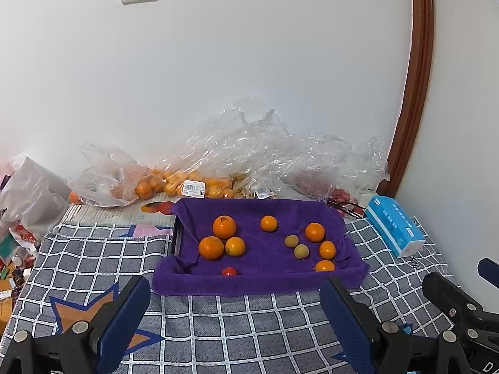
**Question:** Which of the orange located at (210, 246) or the purple towel located at (268, 267) could be photographed in full against the smaller backdrop?
Options: the orange | the purple towel
**Answer:** the orange

**Question:** If someone wrote a minus sign in front of their answer for the length of the purple towel located at (268, 267) minus the length of the orange located at (210, 246), did they err?
Options: no | yes
**Answer:** yes

